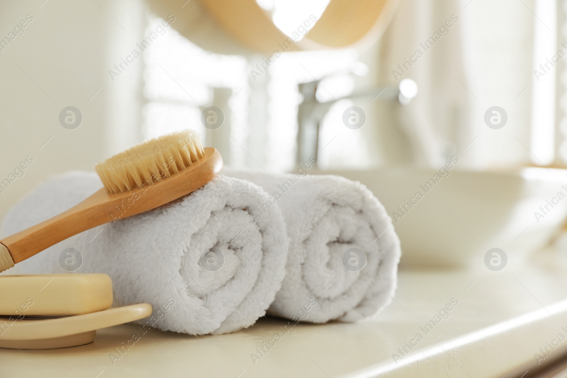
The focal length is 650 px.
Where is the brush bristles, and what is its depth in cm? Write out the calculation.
Position in the image: (150, 161)
Opposite edges: (100, 179), (200, 142)
Size in the image = √((200 − 100)² + (179 − 142)²) = 107 px
Physical size ≈ 7.3 cm
Distance from the camera = focal length × physical size / size in the image = 650 × 7.3 / 107 = 44.3 cm
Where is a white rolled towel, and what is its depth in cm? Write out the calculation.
Position in the image: (330, 246)
Opposite edges: (293, 174), (366, 317)
Size in the image = √((366 − 293)² + (317 − 174)²) = 161 px
Physical size ≈ 12.0 cm
Distance from the camera = focal length × physical size / size in the image = 650 × 12.0 / 161 = 48.4 cm
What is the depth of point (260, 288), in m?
0.456
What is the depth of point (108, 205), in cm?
43.5
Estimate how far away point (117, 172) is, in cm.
44.2
